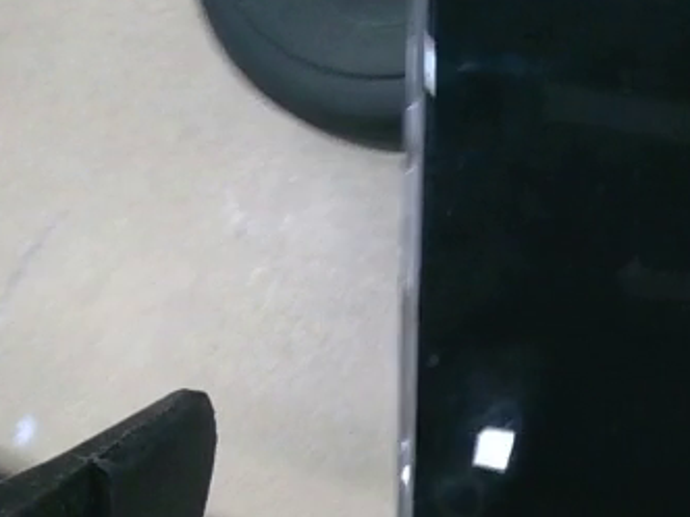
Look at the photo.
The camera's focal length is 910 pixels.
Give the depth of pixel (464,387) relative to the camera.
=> Maybe 17.5 cm.
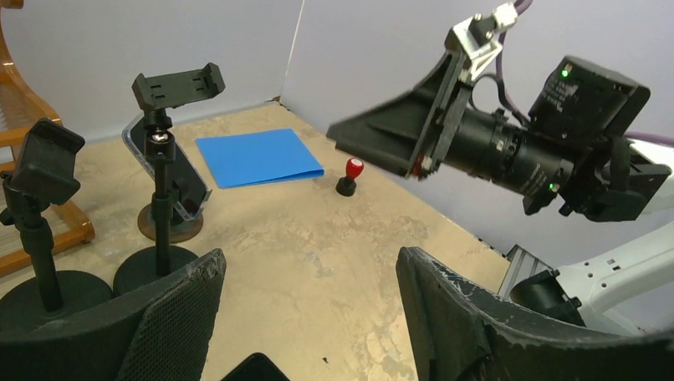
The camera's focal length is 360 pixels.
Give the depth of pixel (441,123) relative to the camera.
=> Maybe 29.2 cm.
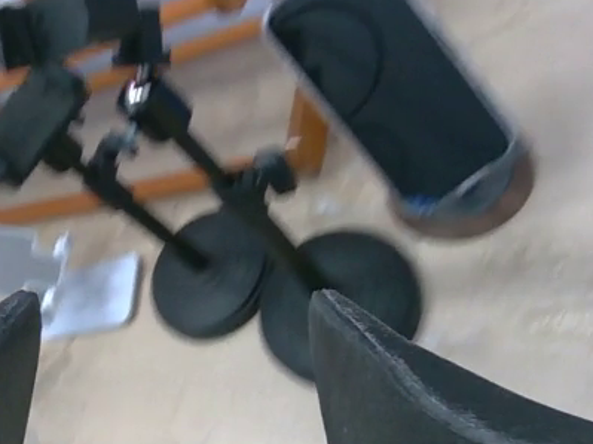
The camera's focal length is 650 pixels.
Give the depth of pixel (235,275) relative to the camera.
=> Maybe 47.9 cm.
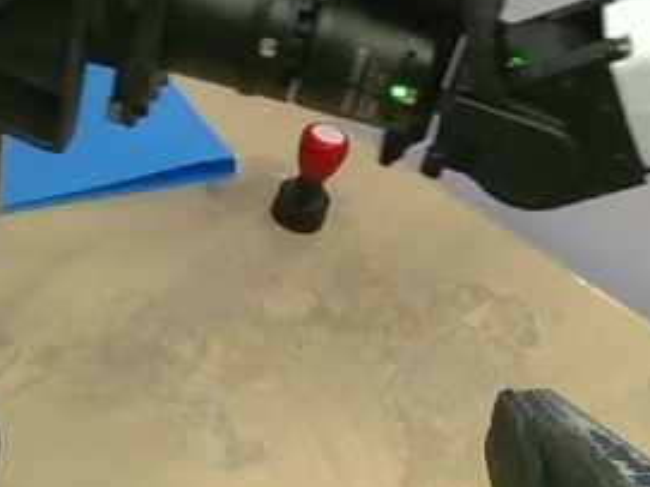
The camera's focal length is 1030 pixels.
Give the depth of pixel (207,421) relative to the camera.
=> Maybe 58.4 cm.
